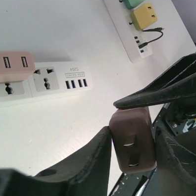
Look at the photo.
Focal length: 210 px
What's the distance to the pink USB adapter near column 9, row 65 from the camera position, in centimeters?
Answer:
Depth: 24.5 cm.
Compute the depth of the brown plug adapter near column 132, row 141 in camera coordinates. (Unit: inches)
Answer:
Looks like 5.3 in.
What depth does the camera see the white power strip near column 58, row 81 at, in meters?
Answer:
Estimated at 0.324 m.
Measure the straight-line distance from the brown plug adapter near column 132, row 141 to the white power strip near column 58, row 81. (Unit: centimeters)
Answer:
Looks like 21.1 cm.
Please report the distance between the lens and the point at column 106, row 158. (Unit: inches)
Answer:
Somewhere near 3.9 in.
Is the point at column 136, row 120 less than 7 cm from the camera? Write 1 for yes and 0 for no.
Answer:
0
